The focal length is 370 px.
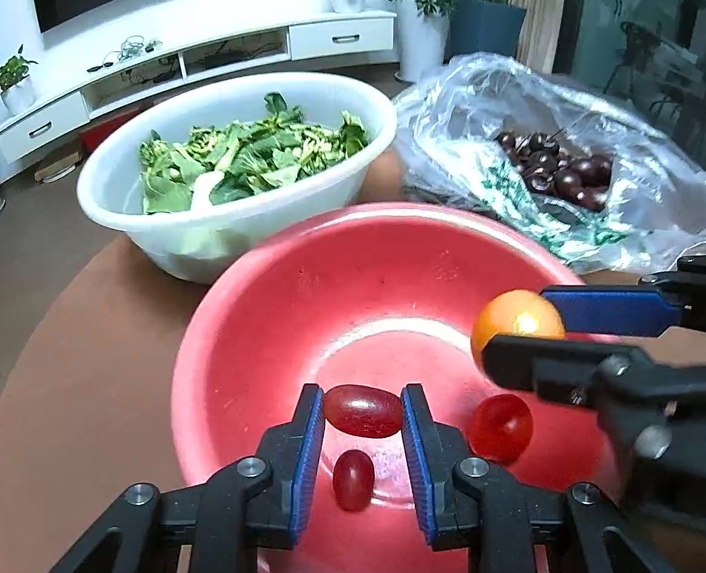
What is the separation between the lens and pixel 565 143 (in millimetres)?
313

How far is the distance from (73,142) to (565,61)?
3.063 metres

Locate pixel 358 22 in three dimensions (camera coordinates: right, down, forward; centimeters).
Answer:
(1.9, -126.9, 145.9)

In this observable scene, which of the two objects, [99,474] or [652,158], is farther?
[652,158]

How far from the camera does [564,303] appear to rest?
0.410 feet

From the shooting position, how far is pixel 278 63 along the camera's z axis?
1.665 m

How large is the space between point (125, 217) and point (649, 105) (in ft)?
9.329

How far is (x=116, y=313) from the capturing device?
0.232 meters

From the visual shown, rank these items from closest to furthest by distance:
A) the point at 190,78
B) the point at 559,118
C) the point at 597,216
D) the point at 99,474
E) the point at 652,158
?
the point at 99,474, the point at 597,216, the point at 652,158, the point at 559,118, the point at 190,78

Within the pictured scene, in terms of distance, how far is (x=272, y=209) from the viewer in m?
0.170

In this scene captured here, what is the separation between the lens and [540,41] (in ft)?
5.860

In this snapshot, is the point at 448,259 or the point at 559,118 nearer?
the point at 448,259

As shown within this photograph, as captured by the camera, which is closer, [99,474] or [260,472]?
[260,472]

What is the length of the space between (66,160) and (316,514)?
203.5 centimetres

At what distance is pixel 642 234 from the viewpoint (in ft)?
0.659

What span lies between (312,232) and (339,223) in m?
0.016

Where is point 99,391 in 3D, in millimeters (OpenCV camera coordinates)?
(-162, 65, 189)

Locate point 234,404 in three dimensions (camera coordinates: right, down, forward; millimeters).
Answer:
(-51, 50, 149)

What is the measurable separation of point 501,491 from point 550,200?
0.202 metres

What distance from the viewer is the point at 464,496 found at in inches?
2.71

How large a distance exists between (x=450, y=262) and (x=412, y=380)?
69mm

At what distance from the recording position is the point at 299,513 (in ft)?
0.226

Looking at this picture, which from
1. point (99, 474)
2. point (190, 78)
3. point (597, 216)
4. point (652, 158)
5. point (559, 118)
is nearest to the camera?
point (99, 474)
